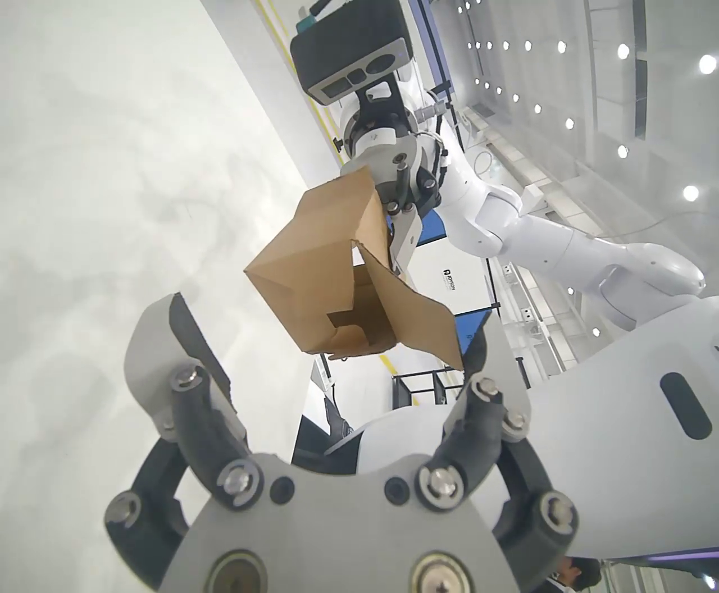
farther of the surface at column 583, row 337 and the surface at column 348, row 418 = The surface at column 583, row 337.
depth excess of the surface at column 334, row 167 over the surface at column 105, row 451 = 2.44 m.
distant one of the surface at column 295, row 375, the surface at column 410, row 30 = The surface at column 410, row 30.
